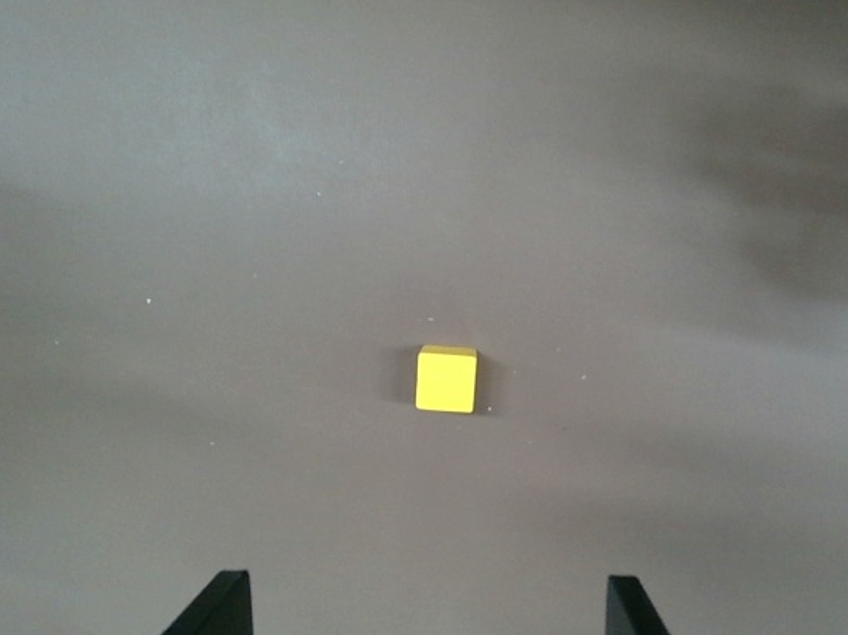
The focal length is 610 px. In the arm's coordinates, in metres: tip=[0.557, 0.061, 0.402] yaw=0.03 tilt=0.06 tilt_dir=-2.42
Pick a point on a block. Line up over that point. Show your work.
Block: at (446, 379)
Where the gripper would land: (479, 366)
Error right in the picture ≈ -0.027 m
Error up in the picture ≈ -0.004 m
Picture right, in the arm's axes = (cos(yaw), sin(yaw)) = (cos(0.03), sin(0.03)) = (1.000, 0.030)
Picture up, in the arm's axes = (-sin(yaw), cos(yaw)) = (-0.030, 1.000)
Move = error right × picture right + error up × picture up = -0.027 × (1.000, 0.030) + (-0.004) × (-0.030, 1.000) = (-0.027, -0.005) m
Goal = tip + move = (0.557, 0.061) + (-0.027, -0.005) = (0.530, 0.056) m
Distance to move = √((-0.027)² + (-0.005)²) = 0.027 m
Lined up already (within 0.02 m)? 0.027 ≥ 0.02, so no
